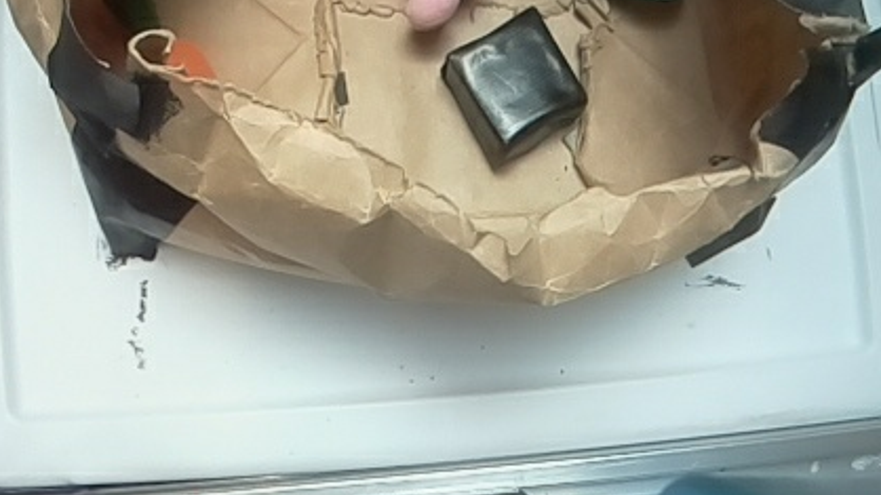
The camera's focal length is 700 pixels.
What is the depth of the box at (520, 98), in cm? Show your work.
Real span ≈ 4.8 cm
Opposite edges: (485, 36), (543, 139)
Span in pixels = √((543 − 485)² + (139 − 36)²) = 118 px
Distance from the camera = focal length × real span / span in pixels = 700 × 4.8 / 118 = 28.5 cm
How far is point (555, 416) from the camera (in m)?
0.286
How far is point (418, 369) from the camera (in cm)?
29.0
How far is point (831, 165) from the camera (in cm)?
29.0
